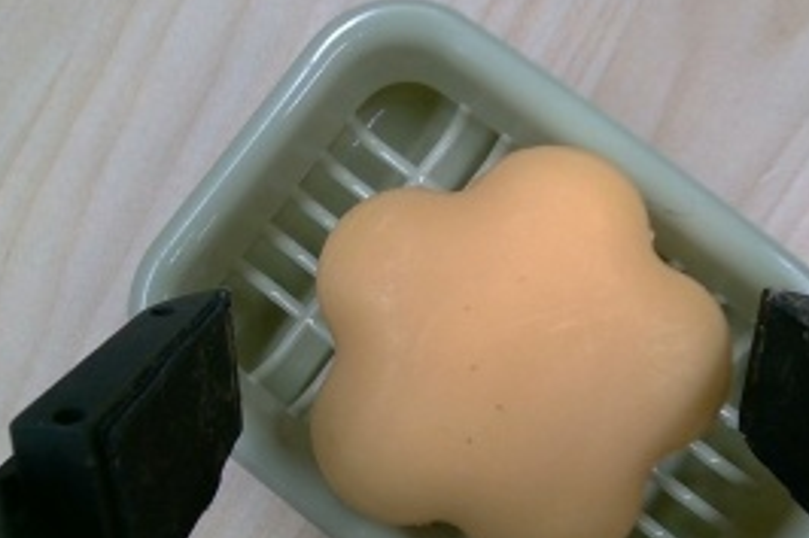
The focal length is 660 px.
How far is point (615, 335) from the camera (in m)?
0.089
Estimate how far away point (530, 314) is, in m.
0.085
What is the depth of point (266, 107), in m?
0.117
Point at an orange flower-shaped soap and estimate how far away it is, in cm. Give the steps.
Position in the image: (527, 372)
Endpoints: (318, 275), (711, 421)
Apparent size = √((711 − 318)² + (421 − 275)²) = 419 px
Physical size ≈ 5.7 cm
Distance from the camera = focal length × physical size ÷ apparent size = 660 × 5.7 ÷ 419 = 9.0 cm
